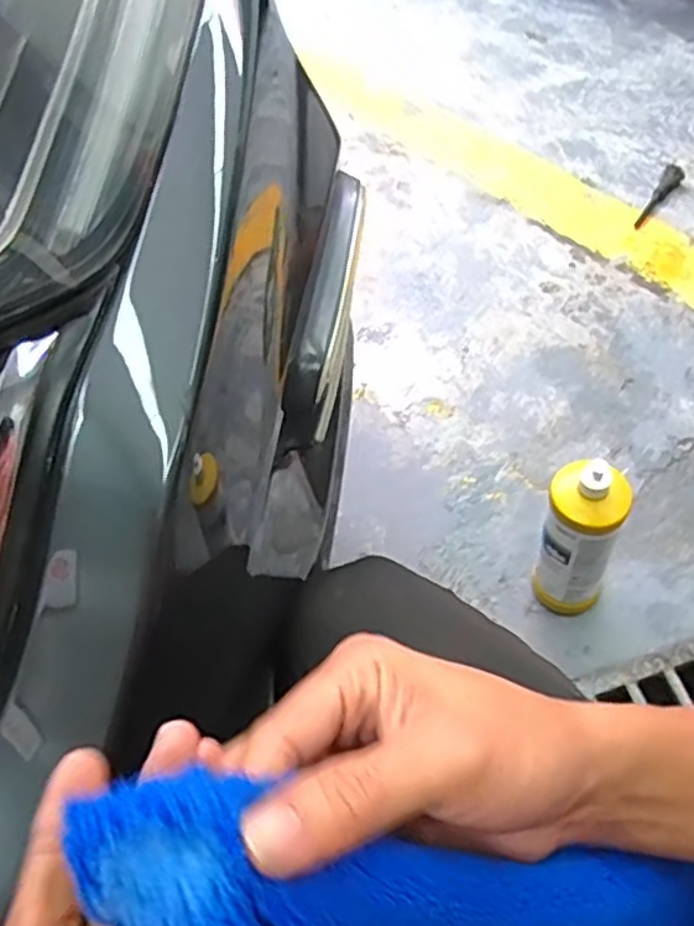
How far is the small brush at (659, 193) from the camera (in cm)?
141.1
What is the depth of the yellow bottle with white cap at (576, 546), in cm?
82.3
